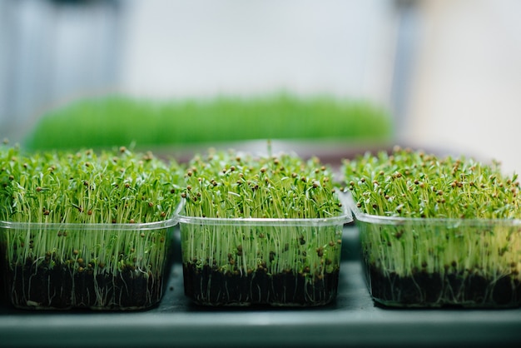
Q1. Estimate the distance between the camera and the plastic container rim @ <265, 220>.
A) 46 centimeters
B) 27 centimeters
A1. A

